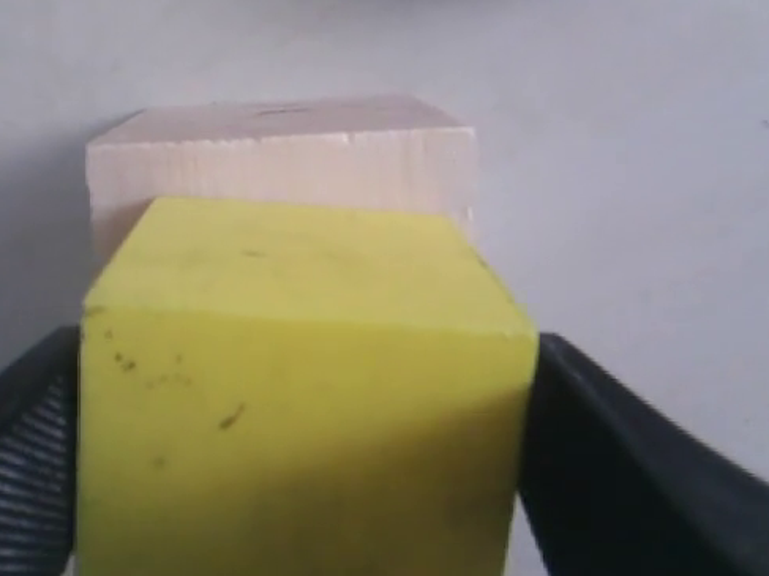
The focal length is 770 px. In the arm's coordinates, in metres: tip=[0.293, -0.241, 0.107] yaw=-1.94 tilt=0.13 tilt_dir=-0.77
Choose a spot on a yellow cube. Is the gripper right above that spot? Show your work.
Yellow cube: at (307, 376)
Where the gripper would land: (320, 386)
Error right in the image ≈ -0.003 m
Error up in the image ≈ 0.010 m
Image right, in the arm's axes = (cos(yaw), sin(yaw)) = (cos(-1.94), sin(-1.94)) = (-0.361, -0.933)
Image up, in the arm's axes = (-sin(yaw), cos(yaw)) = (0.933, -0.361)
Move = error right × image right + error up × image up = -0.003 × (-0.361, -0.933) + 0.010 × (0.933, -0.361) = (0.010, -0.001) m
Target = tip + move = (0.293, -0.241) + (0.010, -0.001) = (0.303, -0.242) m
Distance to move = √(0.010² + (-0.001)²) = 0.010 m
Lined up (within 0.02 m)? 0.010 < 0.02, so yes
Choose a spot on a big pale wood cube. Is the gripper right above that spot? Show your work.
Big pale wood cube: at (378, 152)
Where the gripper would land: (320, 386)
Error right in the image ≈ 0.014 m
Error up in the image ≈ 0.027 m
Image right, in the arm's axes = (cos(yaw), sin(yaw)) = (cos(-1.94), sin(-1.94)) = (-0.361, -0.933)
Image up, in the arm's axes = (-sin(yaw), cos(yaw)) = (0.933, -0.361)
Move = error right × image right + error up × image up = 0.014 × (-0.361, -0.933) + 0.027 × (0.933, -0.361) = (0.020, -0.023) m
Target = tip + move = (0.293, -0.241) + (0.020, -0.023) = (0.313, -0.264) m
Distance to move = √(0.020² + (-0.023)²) = 0.030 m
Lined up (within 0.02 m)? 0.030 ≥ 0.02, so no
